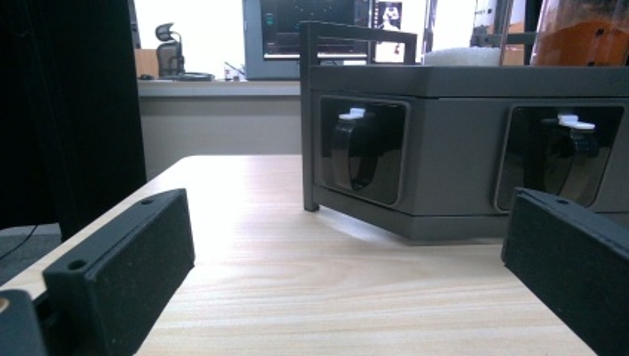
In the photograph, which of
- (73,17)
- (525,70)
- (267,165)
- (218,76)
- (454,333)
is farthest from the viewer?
(218,76)

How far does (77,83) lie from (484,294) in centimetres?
148.7

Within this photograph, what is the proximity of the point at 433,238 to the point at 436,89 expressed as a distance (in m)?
0.089

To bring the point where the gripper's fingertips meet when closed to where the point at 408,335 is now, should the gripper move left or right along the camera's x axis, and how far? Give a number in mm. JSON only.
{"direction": "right", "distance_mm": 30}

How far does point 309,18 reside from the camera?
1.820 m

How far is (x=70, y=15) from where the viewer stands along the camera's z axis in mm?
1152

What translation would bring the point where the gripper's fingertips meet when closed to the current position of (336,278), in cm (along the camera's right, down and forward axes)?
(0.2, 4.6, 6.0)

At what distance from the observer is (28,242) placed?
3.949 ft

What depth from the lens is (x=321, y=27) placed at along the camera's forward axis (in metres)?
0.222

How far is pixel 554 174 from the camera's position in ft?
0.599

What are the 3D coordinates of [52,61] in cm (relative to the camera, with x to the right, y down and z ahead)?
(-95.8, -42.9, 117.1)

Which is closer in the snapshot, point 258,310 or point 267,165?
point 258,310

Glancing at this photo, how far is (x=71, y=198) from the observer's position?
3.787 ft

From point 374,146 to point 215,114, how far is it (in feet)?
5.000

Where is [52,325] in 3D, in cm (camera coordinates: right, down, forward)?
(-4.2, 2.3, 5.1)

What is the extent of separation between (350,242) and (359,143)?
0.215ft

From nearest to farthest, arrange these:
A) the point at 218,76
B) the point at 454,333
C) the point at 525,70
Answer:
the point at 454,333 → the point at 525,70 → the point at 218,76

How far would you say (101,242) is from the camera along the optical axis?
0.062 metres

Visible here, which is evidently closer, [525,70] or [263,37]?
[525,70]

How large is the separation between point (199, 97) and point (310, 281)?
1.567m

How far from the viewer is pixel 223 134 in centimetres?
162.7

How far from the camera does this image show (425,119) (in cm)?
17.4

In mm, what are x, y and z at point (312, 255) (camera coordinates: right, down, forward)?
(-1, 46, 194)

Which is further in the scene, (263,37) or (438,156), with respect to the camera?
(263,37)

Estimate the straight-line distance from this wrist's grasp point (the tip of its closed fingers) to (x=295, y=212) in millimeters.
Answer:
147

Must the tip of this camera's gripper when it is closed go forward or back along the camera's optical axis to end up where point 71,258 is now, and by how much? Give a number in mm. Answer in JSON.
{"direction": "back", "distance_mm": 57}

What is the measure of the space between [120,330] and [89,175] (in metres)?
1.491
